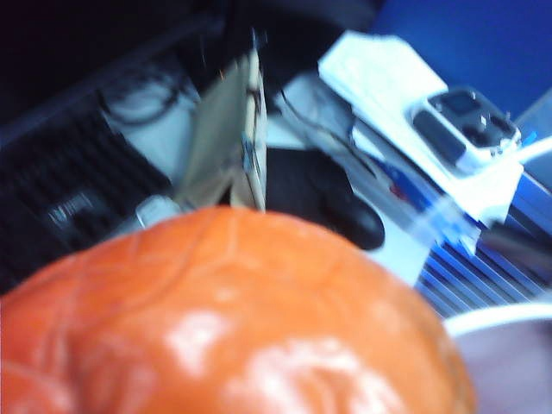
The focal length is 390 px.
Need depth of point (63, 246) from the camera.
417 millimetres.
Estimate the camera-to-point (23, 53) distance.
311 millimetres.
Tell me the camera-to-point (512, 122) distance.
725 millimetres.
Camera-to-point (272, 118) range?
717 millimetres.
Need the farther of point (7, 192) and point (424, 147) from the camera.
Point (424, 147).
